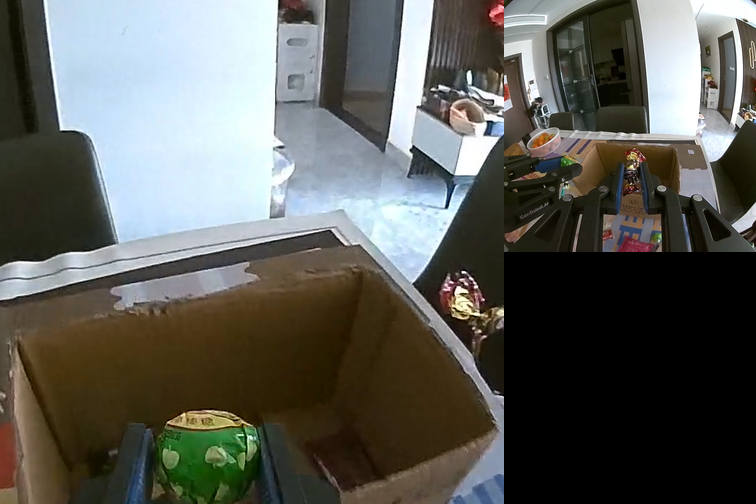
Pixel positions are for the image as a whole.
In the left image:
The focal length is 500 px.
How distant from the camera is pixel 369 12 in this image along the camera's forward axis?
10.180ft

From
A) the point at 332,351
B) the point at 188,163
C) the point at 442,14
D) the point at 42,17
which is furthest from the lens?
the point at 442,14

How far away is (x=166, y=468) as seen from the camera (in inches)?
4.01

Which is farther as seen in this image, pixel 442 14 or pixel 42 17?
pixel 442 14

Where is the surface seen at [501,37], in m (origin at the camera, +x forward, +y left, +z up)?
(2.221, -1.317, 1.149)

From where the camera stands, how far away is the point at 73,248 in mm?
677

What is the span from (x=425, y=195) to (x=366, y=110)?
3.798 ft

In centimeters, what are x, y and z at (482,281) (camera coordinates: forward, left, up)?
(76.2, -38.1, -4.0)

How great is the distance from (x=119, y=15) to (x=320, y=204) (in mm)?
1376

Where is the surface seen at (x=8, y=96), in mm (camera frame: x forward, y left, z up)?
(1282, 690, 471)

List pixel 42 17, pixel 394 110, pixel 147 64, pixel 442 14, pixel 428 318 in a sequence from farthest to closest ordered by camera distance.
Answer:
pixel 394 110, pixel 442 14, pixel 147 64, pixel 42 17, pixel 428 318

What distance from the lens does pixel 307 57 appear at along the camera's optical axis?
337.3 cm

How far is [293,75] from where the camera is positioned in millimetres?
3426

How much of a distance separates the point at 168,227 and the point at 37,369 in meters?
1.231

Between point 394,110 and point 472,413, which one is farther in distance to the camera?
point 394,110

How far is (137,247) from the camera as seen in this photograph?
60.5 cm

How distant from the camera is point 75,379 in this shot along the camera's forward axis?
0.933ft

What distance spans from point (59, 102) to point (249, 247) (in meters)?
0.831

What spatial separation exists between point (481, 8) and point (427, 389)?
2.536 m

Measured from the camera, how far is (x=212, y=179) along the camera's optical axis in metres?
1.452

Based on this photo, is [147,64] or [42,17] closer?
[42,17]

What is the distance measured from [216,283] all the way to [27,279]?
22.2cm

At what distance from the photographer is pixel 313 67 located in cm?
342.5
